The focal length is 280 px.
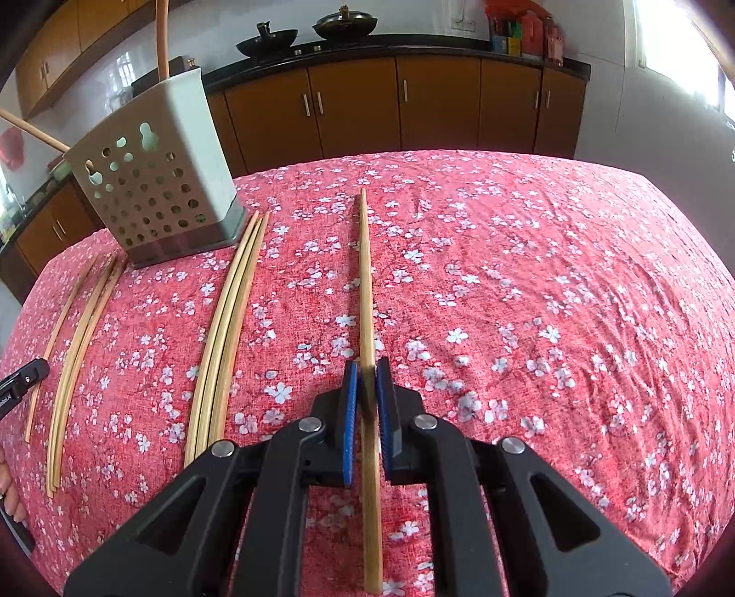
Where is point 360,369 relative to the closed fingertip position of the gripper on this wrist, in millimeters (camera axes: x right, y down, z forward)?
(-4, -3, 1)

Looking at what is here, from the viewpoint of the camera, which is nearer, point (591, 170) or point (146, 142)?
point (146, 142)

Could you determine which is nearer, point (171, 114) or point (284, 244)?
point (171, 114)

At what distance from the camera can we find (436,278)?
0.170 m

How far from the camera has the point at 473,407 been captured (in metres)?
0.114

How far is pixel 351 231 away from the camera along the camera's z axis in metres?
0.207

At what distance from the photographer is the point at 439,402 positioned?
0.394 ft

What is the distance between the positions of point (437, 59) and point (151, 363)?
143.0 cm

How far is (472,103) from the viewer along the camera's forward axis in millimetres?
1083

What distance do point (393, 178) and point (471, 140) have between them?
1.322 meters

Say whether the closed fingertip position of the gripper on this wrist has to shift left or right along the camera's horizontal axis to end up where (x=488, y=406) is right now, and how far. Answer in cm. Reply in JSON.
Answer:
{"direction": "right", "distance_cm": 5.4}

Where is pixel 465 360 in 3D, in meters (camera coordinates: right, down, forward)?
(0.048, 0.030, 0.131)

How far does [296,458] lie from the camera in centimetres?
6.2

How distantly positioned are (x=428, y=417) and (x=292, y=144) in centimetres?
137.4

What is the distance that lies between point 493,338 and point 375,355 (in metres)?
0.063

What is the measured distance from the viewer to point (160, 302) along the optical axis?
17.9 centimetres

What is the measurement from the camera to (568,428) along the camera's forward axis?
0.099 metres

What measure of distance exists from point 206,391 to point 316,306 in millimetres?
80

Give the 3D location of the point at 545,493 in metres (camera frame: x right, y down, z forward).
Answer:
(0.044, 0.049, 0.047)

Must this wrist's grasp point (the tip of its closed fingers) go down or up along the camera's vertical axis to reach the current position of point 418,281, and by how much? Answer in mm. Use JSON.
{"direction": "up", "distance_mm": 47}

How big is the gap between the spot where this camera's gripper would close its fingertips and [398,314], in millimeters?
40

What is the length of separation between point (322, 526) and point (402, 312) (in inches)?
4.54

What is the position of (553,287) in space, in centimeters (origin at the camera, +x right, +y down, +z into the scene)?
(12.1, -0.7, 15.6)

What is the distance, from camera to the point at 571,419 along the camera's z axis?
10.2cm

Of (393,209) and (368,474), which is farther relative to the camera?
(393,209)

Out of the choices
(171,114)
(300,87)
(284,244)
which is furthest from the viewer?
(300,87)

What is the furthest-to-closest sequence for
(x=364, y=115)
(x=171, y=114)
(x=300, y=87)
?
(x=364, y=115) > (x=300, y=87) > (x=171, y=114)
